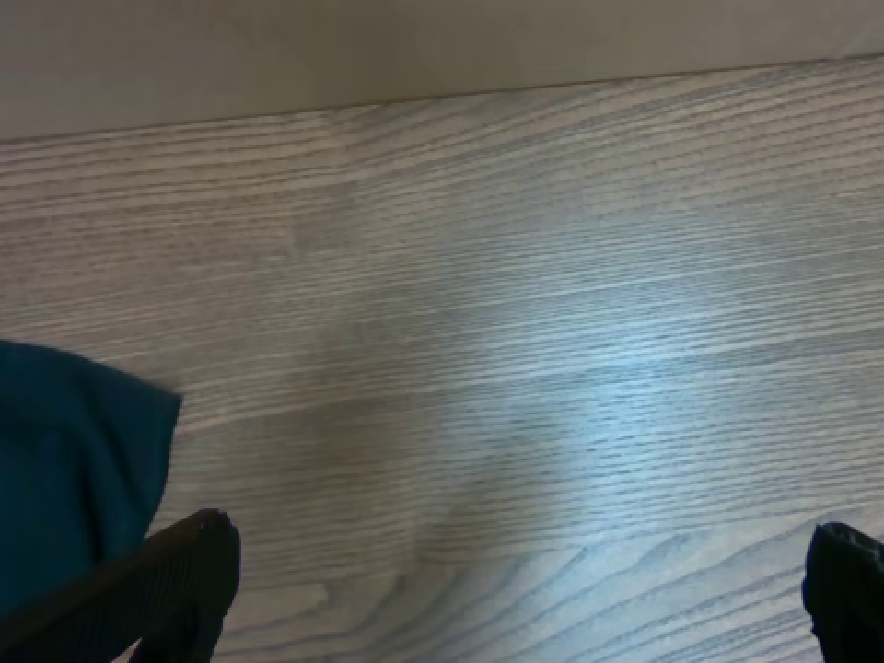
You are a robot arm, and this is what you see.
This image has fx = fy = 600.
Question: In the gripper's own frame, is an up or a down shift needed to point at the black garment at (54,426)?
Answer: Down

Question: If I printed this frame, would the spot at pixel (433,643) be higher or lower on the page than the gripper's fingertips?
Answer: Lower

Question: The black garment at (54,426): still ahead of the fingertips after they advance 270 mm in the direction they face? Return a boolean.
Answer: False

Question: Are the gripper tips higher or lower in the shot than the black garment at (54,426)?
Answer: Lower

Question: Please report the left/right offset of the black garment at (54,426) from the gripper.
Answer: 233 mm left

